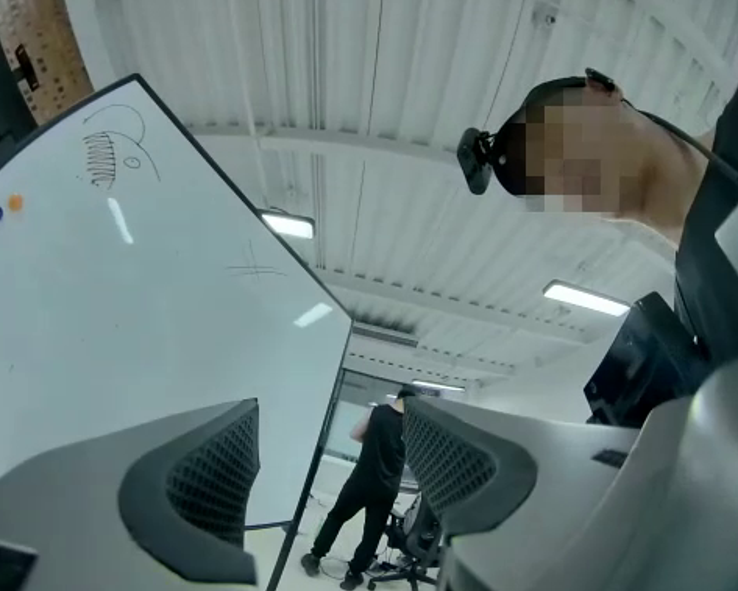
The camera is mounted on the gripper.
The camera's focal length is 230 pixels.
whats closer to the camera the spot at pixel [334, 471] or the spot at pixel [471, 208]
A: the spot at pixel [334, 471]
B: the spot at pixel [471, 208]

B

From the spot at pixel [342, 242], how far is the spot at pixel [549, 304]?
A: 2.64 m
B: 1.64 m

A

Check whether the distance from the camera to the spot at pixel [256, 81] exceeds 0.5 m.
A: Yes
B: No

A

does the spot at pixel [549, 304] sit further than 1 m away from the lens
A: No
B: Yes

B

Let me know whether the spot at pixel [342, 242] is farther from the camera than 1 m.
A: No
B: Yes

B

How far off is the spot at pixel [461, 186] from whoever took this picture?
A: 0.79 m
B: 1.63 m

B

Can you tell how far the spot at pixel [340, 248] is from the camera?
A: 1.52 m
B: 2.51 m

B

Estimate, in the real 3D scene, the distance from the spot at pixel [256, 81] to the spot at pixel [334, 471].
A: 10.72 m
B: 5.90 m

B

